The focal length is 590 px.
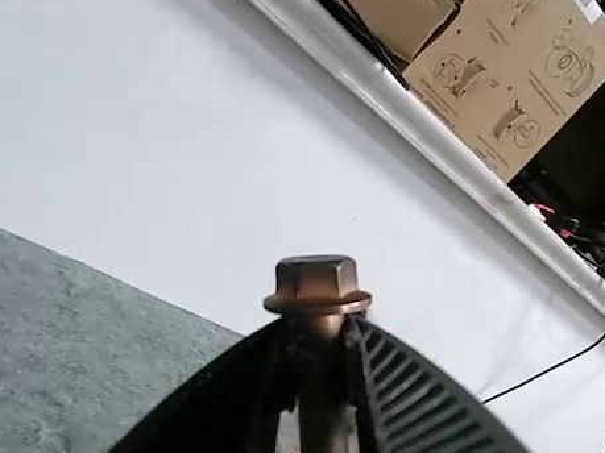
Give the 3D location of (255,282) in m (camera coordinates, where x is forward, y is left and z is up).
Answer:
(0.535, 0.043, -0.050)

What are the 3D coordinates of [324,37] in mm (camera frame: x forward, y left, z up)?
(433, -16, 136)

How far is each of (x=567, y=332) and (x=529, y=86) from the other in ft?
1.208

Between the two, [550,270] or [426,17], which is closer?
[426,17]

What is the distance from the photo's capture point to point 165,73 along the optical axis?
42.4 centimetres

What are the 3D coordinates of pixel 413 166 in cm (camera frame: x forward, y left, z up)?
(53.6, -10.1, 5.5)

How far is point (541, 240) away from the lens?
0.606 metres

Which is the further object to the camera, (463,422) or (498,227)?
(498,227)

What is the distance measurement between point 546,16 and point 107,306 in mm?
418

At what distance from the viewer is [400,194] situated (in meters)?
0.547

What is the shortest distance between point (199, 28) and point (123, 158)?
0.108m

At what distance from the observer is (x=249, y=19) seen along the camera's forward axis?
427mm

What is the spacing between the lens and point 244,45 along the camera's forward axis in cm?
43.4

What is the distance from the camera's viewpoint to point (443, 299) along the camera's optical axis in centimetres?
63.3

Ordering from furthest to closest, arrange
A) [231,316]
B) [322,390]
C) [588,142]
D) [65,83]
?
[588,142] → [231,316] → [65,83] → [322,390]

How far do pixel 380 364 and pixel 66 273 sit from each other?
382mm

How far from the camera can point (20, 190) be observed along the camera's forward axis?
427 millimetres

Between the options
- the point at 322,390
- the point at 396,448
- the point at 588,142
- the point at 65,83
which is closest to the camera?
the point at 396,448

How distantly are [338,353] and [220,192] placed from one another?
378mm

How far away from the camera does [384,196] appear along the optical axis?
1.774 ft

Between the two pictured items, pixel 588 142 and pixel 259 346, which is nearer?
pixel 259 346

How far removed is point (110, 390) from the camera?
0.362 m

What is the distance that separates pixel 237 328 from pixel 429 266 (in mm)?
204
